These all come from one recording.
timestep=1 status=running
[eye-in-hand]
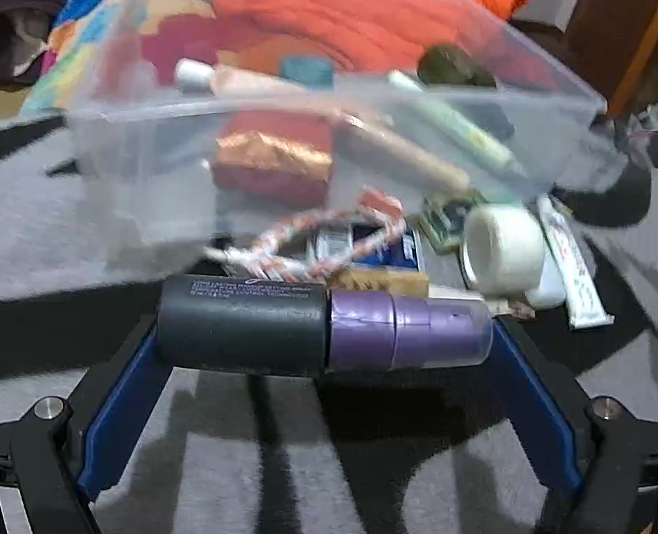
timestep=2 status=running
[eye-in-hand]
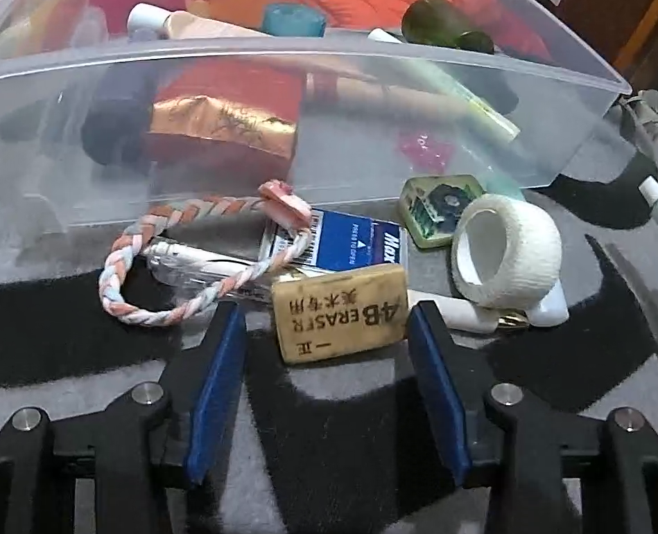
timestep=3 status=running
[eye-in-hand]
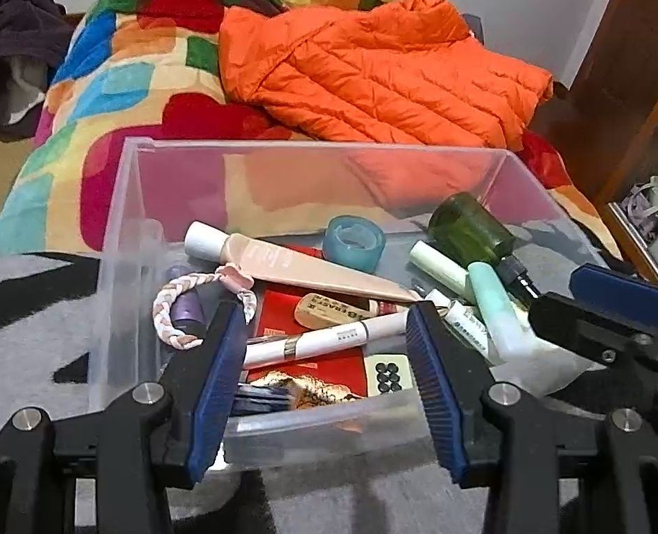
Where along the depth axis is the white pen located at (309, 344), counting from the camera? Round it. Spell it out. Nineteen centimetres.
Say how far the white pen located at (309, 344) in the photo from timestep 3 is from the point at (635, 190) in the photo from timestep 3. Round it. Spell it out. One hundred sixty-six centimetres.
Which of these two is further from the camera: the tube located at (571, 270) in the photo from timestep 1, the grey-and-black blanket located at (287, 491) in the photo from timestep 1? The tube.
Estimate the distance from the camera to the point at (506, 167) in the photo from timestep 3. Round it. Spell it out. Twenty-eight centimetres.
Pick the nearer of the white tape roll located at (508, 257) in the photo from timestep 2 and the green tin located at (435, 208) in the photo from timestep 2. The white tape roll.
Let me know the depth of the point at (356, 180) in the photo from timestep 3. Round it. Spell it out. Twenty-six centimetres.
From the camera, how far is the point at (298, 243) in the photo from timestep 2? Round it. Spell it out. Fourteen centimetres.
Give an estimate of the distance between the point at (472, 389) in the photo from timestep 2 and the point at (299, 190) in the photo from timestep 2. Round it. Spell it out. Ten centimetres.
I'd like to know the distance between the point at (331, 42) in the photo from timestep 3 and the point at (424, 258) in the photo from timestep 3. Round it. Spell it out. Thirty-eight centimetres.
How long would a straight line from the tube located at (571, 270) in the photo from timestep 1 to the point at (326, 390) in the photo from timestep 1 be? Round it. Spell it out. Thirteen centimetres.
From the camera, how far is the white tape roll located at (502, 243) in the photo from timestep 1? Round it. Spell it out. Sixteen centimetres.
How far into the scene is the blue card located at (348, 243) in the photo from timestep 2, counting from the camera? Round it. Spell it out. Fifteen centimetres.
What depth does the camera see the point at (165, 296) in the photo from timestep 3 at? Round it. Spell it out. Twenty centimetres.
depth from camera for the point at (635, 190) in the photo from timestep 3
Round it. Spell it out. One hundred thirty-one centimetres.
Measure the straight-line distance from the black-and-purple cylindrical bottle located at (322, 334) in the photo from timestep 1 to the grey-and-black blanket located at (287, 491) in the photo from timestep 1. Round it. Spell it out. Six centimetres.
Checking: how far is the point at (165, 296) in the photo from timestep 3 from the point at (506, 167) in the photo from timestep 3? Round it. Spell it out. Twenty-four centimetres.
